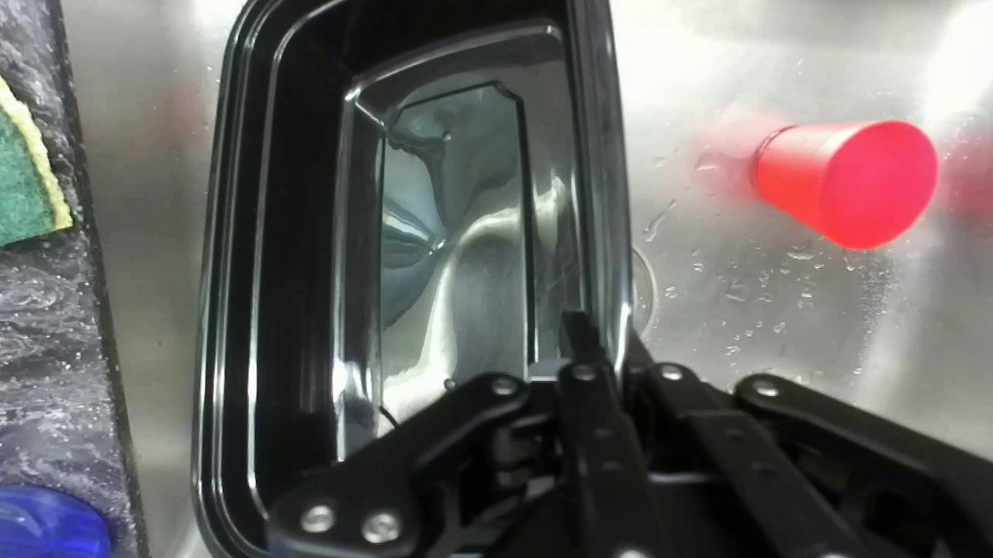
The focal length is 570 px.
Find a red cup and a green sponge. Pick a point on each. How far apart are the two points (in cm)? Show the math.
Red cup: at (846, 173), depth ~ 33.1 cm
Green sponge: at (32, 202), depth ~ 21.5 cm
Offset in the image plane ~ 37.9 cm
Depth offset = 33.1 - 21.5 = 11.6 cm
Straight-line distance = sqrt(offset in the image plane**2 + depth offset**2) = sqrt(37.9**2 + 11.6**2) = 39.6 cm
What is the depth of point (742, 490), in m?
0.09
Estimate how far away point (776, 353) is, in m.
0.45
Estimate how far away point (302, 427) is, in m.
0.22
